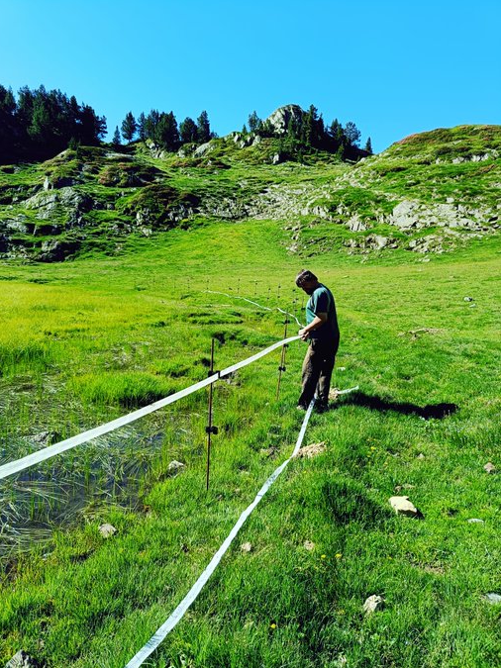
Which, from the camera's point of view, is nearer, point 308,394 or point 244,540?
point 244,540

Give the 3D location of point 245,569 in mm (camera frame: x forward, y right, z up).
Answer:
(3946, -60, -2591)

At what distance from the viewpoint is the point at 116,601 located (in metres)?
3.54

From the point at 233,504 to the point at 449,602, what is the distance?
2.78 m

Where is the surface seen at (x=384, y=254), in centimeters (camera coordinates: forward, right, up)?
(5435, 2028, 1198)

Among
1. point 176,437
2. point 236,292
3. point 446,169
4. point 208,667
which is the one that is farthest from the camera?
point 446,169

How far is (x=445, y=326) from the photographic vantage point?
66.7 ft

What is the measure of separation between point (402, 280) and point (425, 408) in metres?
32.2

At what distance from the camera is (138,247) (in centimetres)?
7415

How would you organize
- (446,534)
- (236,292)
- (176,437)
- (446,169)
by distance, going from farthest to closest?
(446,169)
(236,292)
(176,437)
(446,534)

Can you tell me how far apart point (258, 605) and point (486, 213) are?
69.2m

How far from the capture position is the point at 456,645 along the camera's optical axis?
3.15m

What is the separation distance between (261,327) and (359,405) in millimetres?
12319

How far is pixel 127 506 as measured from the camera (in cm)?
544

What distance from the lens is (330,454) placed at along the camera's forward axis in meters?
6.36

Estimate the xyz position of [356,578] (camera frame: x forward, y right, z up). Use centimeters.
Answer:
(389, 115, -265)

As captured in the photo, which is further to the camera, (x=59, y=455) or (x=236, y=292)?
(x=236, y=292)

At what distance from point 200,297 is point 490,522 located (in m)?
28.0

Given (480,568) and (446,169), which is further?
(446,169)

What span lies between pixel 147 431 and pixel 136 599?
14.9 ft

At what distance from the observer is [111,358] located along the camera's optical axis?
12884 mm

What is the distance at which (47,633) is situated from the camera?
326cm

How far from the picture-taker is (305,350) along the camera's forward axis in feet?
50.9
